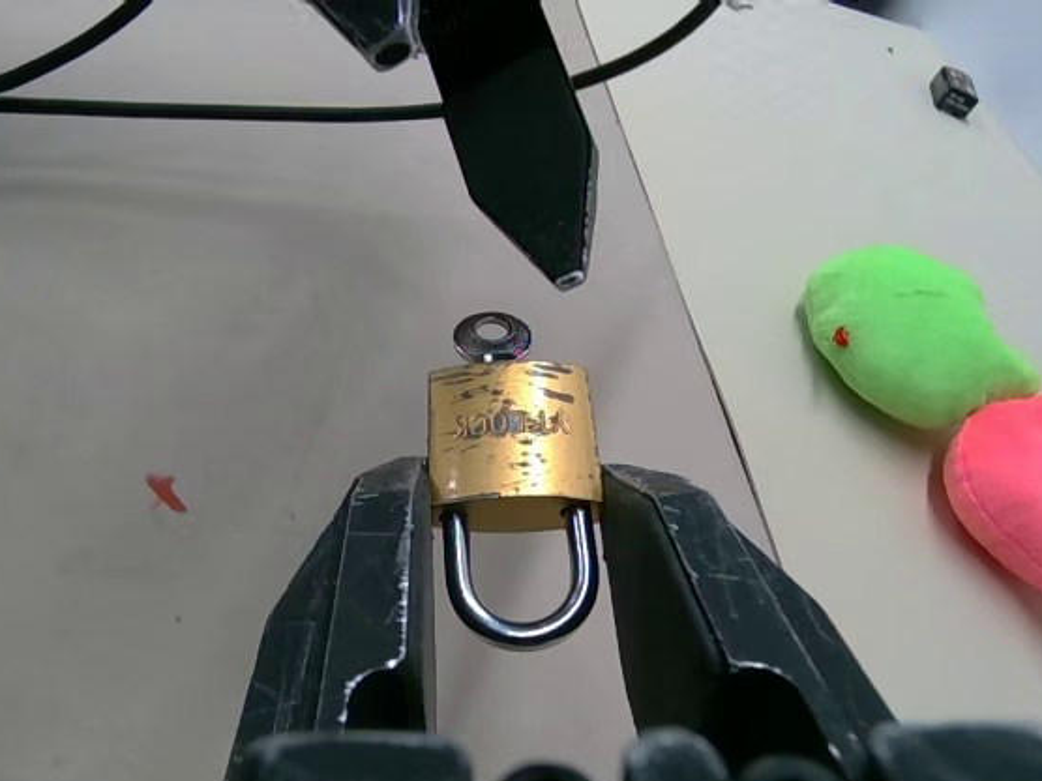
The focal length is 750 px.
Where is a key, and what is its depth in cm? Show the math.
Pixel: (488, 338)
Opposite edges: (454, 337), (531, 337)
Size in the image = 531 - 454 = 77 px
Physical size ≈ 1.2 cm
Distance = focal length · physical size / size in the image = 750 · 1.2 / 77 = 11.7 cm
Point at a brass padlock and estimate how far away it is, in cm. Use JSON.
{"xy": [510, 437], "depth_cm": 10.0}
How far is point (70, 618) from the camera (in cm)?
19.0
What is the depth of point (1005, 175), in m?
0.569
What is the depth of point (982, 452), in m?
0.303
